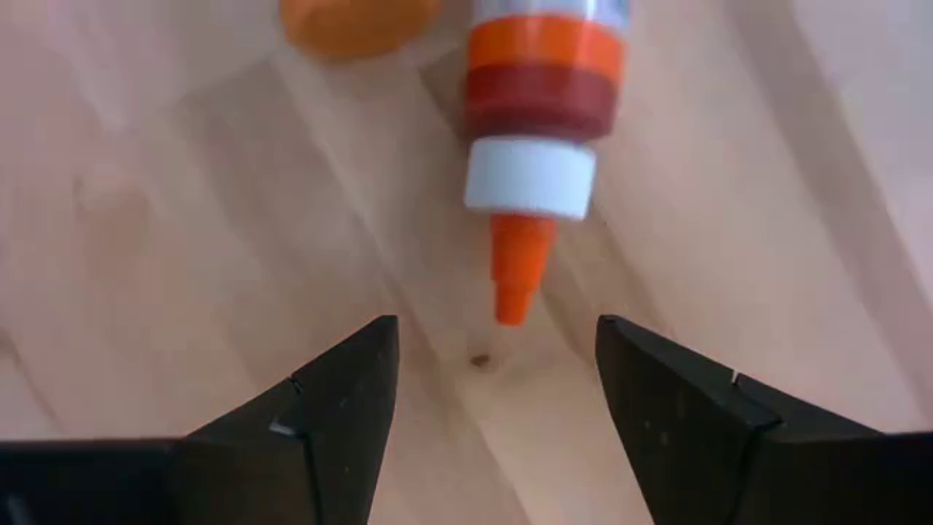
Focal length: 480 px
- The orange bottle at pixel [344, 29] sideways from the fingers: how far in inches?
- That's 1.5 inches left.
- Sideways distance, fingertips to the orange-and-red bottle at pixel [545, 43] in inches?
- Something like 0.2 inches right.
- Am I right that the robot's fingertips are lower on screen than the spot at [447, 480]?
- No.
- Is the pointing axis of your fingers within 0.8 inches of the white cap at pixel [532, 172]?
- No.
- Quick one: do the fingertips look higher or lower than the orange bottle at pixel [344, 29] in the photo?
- The fingertips are lower in the photo.
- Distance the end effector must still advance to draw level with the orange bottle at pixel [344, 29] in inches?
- Something like 0.8 inches.
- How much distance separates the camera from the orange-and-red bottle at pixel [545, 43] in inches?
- That's 3.7 inches.
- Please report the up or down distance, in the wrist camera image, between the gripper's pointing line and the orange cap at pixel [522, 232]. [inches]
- Nudge it 1.0 inches up.
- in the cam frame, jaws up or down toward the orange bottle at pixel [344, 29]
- Up, in the image.
